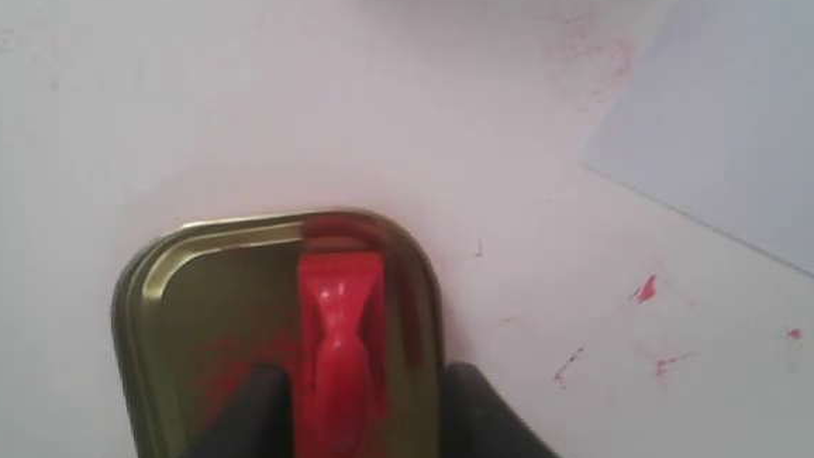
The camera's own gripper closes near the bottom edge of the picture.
how do i move the hand so it points straight at the white paper near <745, 126>, left/right and up/down
Answer in a sentence.
0.10 m to the right and 0.04 m up should do it.

The lid near <137, 324> right of the gripper?
no

Are my fingertips within 0.08 m of the red stamp near <335, 336>?
yes

How far does the hand have to reach forward to get level with the lid near <137, 324>? Answer in a sentence.
The lid near <137, 324> is 0.07 m ahead.

